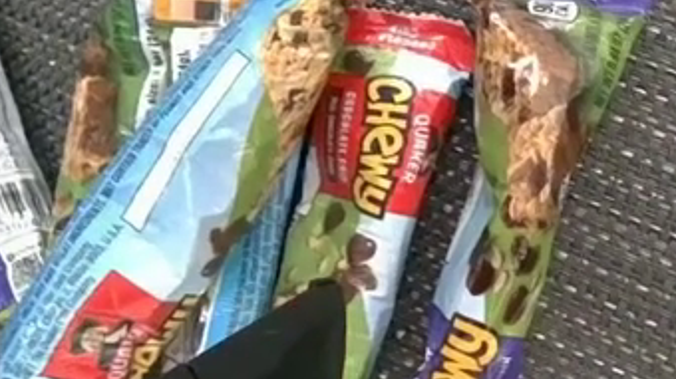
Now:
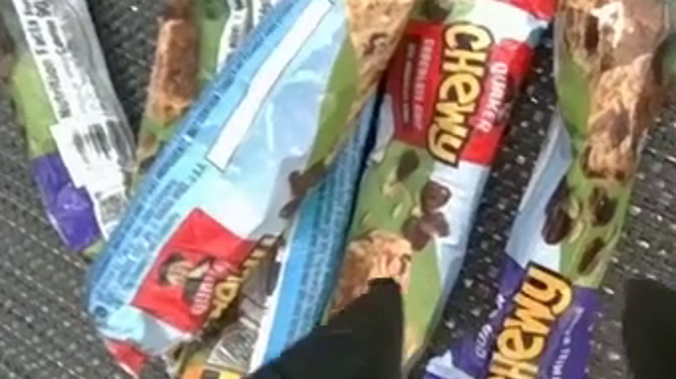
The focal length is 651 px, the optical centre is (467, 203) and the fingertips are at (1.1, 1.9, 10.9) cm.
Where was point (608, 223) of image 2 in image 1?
[532, 270]
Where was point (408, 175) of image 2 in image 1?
[334, 228]
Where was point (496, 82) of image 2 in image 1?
[418, 133]
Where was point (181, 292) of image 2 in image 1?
[97, 359]
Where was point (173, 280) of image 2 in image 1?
[88, 347]
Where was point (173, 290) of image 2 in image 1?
[88, 357]
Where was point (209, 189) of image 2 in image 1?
[126, 250]
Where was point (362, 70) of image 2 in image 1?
[282, 126]
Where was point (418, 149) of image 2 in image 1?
[344, 202]
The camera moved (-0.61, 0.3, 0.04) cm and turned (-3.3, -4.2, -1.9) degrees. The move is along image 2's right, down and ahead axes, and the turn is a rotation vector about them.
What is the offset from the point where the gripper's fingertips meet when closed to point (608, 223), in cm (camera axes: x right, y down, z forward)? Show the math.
Same point in image 1: (532, 270)
Lens distortion: small
Without the rotation = (532, 270) rotated by (3.3, 4.2, 1.9) degrees = (579, 236)
Disparity in x = 579 − 608 = -29 px
Pixels from centre = 579 − 467 = 112 px
Depth = (focal length × move right − pixels from centre × move ahead) ÷ disparity = (651 × (-0.61) − 112 × 0.04) ÷ (-29) = (-397.11 − 4.48) ÷ (-29) = -401.59 ÷ (-29) = 13.8 cm
Right of the camera = (x − centre x) × depth ÷ focal length = (608 − 467) × 13.8 ÷ 651 = 3.0 cm
Down from the camera = (y − centre y) × depth ÷ focal length = (223 − 203) × 13.8 ÷ 651 = 0.4 cm
Offset = (right, down, depth) − fingertips = (3.0, 0.4, 13.8) − (1.1, 1.9, 10.9) = (1.9, -1.5, 2.9) cm
Between the fingers? no
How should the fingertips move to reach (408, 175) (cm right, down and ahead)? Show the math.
Same point in image 1: (334, 228)
Lens distortion: small
Without the rotation = (334, 228) rotated by (3.3, 4.2, 1.9) degrees = (383, 187)
Disparity in x = 383 − 408 = -25 px
Pixels from centre = 383 − 467 = -84 px
Depth = (focal length × move right − pixels from centre × move ahead) ÷ disparity = (651 × (-0.61) − (-84) × 0.04) ÷ (-25) = (-397.11 − (-3.36)) ÷ (-25) = -393.75 ÷ (-25) = 15.8 cm
Right of the camera = (x − centre x) × depth ÷ focal length = (408 − 467) × 15.8 ÷ 651 = -1.4 cm
Down from the camera = (y − centre y) × depth ÷ focal length = (175 − 203) × 15.8 ÷ 651 = -0.7 cm
Offset = (right, down, depth) − fingertips = (-1.4, -0.7, 15.8) − (1.1, 1.9, 10.9) = (-2.5, -2.6, 4.9) cm
Between the fingers? no
